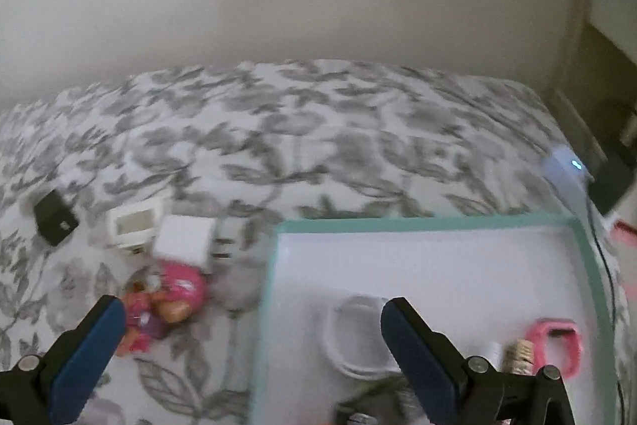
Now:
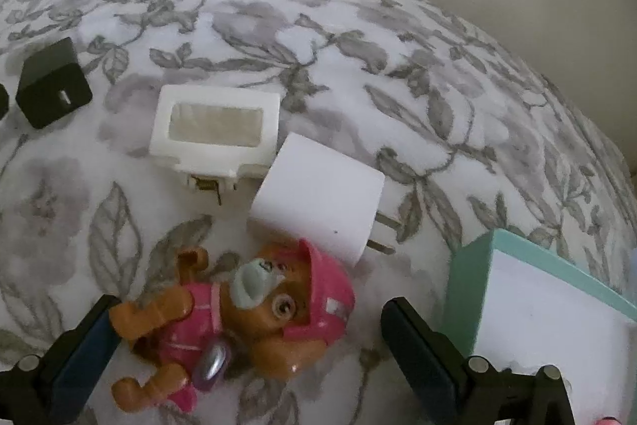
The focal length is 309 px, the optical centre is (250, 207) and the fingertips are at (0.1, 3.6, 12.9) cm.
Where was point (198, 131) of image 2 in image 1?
[127, 228]
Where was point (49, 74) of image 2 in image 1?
[52, 214]
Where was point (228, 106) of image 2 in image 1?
[137, 212]
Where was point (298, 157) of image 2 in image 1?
[169, 226]
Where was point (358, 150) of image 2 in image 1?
[216, 208]
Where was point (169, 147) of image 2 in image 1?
[118, 239]
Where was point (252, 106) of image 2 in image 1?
[147, 208]
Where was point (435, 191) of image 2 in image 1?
[268, 213]
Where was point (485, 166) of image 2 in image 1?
[310, 181]
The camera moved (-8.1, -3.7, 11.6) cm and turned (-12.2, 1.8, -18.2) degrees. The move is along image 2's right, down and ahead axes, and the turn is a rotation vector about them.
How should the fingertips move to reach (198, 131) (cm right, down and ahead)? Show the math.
Same point in image 1: (127, 228)
Lens distortion: too large to triangulate
Depth ≈ 11.8 cm
Right of the camera = (x − centre x) × depth ÷ focal length = (198 − 250) × 11.8 ÷ 309 = -2.0 cm
Down from the camera = (y − centre y) × depth ÷ focal length = (131 − 207) × 11.8 ÷ 309 = -2.9 cm
From the fingertips = (right, down, depth) − fingertips = (-2.0, -2.9, 11.8) − (0.1, 3.6, 12.9) = (-2.1, -6.5, -1.1) cm
Between the fingers? no
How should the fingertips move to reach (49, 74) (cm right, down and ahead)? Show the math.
Same point in image 1: (52, 214)
Lens distortion: too large to triangulate
Depth ≈ 12.9 cm
Right of the camera ≈ -10.8 cm
Down from the camera ≈ -7.2 cm
From the fingertips = (right, down, depth) − fingertips = (-10.8, -7.2, 12.9) − (0.1, 3.6, 12.9) = (-10.9, -10.8, 0.0) cm
Between the fingers? no
